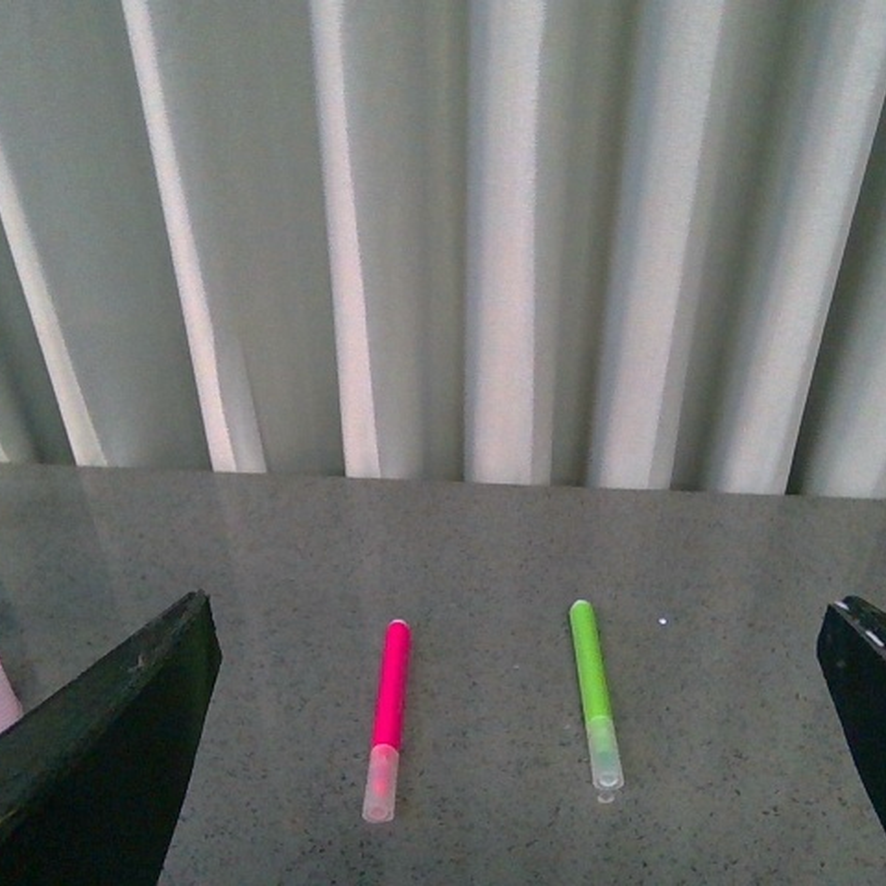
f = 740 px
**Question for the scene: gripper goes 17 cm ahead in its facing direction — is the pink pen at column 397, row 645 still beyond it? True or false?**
true

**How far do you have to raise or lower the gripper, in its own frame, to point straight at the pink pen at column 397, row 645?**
down 25.9 cm

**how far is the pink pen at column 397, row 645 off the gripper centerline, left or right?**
left 3.8 cm

